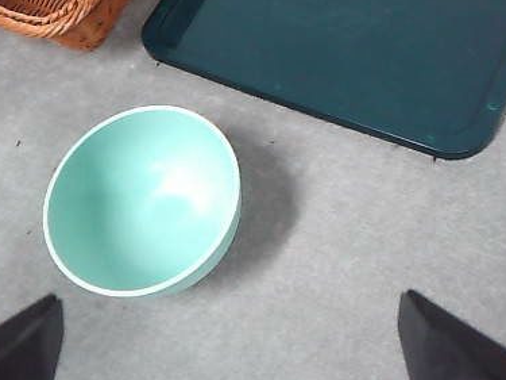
Q1. remaining fingertip advance to the dark tray located at (354, 25) (millimetres)? Roughly is fine.
A1. roughly 334 millimeters

Q2. Please report the left/right offset of the dark tray located at (354, 25) from the gripper. Measure in millimetres. Roughly is fine.
A2. right: 87 millimeters

Q3. How much do I need to move up or down, in my own frame, to center the gripper on the dark tray located at (354, 25) (millimetres)? Roughly is fine.
A3. up: 9 millimeters

